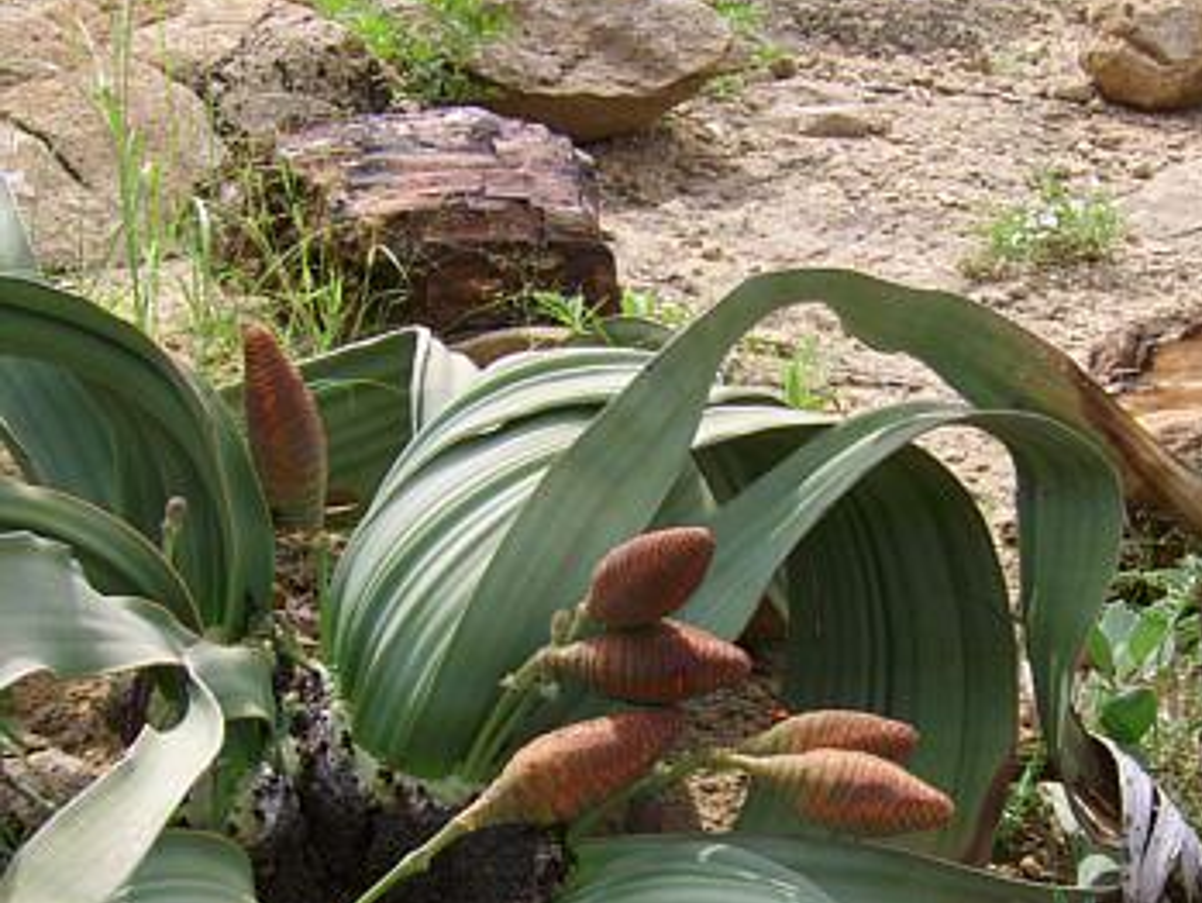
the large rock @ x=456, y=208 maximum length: 0.9 ft.
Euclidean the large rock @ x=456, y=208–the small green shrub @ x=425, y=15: 2.3 ft.
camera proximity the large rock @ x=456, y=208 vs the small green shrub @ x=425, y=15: The large rock.
